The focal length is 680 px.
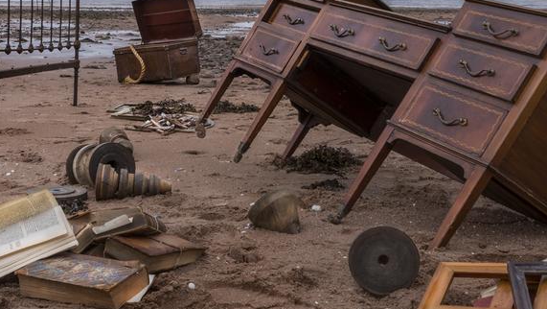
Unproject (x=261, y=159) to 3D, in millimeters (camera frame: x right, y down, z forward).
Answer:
(-130, 42, 6183)

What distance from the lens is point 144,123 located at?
7.41 metres

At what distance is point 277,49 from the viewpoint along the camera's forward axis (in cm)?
537

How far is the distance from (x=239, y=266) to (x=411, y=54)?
178 centimetres

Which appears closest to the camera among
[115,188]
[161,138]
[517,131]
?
[517,131]

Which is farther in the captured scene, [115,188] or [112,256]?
[115,188]

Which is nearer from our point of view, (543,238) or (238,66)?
(543,238)

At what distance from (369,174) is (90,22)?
24597mm

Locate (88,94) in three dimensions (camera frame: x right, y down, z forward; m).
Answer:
(-2.74, -0.88, 9.78)

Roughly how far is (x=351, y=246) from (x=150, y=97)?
21.5ft

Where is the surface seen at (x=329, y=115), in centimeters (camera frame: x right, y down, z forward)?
(44, -33, 577)

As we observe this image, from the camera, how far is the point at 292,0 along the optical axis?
551 centimetres

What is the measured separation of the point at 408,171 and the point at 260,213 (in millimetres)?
2115

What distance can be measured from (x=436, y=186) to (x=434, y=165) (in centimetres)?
93

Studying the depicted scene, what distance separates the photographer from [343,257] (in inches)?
156

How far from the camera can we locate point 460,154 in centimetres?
406

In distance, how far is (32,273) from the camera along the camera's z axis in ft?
10.6

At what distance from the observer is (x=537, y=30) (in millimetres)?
4003

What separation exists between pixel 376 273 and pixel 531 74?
142cm

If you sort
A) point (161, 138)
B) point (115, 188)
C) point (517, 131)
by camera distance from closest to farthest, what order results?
1. point (517, 131)
2. point (115, 188)
3. point (161, 138)

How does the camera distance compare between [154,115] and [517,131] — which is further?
[154,115]

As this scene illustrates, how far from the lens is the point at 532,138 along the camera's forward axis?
403 centimetres

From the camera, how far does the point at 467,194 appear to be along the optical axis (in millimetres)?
3984
